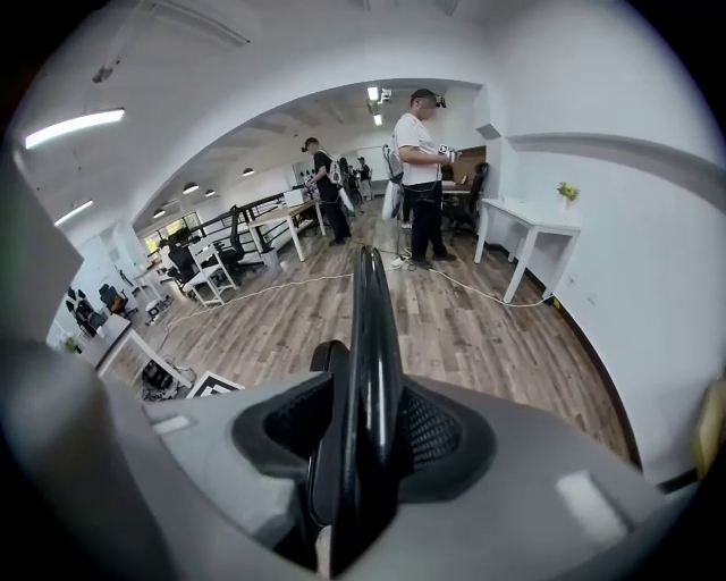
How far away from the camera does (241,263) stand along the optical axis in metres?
2.668

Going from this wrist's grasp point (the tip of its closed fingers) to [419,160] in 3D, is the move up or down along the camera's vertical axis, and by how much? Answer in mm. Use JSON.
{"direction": "up", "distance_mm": 1135}

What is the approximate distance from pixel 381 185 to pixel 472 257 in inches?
193.05

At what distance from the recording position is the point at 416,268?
1.961 metres

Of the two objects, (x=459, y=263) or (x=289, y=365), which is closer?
(x=289, y=365)

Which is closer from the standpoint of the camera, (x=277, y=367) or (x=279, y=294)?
(x=277, y=367)

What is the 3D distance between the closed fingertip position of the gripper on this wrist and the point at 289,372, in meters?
1.245

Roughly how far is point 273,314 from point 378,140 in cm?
608.6

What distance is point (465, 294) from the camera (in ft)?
4.923

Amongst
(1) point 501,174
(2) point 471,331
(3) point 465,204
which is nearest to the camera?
(2) point 471,331

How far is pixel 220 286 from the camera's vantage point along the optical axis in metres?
2.254

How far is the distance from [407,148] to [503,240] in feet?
5.876

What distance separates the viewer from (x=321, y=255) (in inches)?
102.00

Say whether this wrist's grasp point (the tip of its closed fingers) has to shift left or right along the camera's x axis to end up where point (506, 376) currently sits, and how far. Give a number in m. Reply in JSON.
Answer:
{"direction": "right", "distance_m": 0.916}

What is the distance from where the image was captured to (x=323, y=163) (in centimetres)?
210.9

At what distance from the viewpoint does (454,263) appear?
6.329 feet

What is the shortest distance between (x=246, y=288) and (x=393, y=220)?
3.145m

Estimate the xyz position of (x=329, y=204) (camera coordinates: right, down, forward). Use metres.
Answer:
(-0.558, -1.348, 2.496)

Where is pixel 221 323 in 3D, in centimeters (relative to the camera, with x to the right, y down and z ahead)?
(-164.0, 38.4, 160.5)

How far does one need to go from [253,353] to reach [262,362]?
157 millimetres

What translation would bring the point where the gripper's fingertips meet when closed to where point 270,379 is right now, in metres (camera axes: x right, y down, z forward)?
(-0.673, 0.589, 0.952)

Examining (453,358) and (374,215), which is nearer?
(453,358)

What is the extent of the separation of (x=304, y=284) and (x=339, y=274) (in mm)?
446

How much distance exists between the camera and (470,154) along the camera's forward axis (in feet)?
7.516

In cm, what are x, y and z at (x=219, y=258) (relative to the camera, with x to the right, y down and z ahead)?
(-198.9, -44.2, 190.4)

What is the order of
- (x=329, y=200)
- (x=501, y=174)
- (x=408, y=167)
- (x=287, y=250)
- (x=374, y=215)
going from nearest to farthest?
(x=408, y=167)
(x=501, y=174)
(x=329, y=200)
(x=287, y=250)
(x=374, y=215)

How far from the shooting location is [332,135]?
14.246 feet
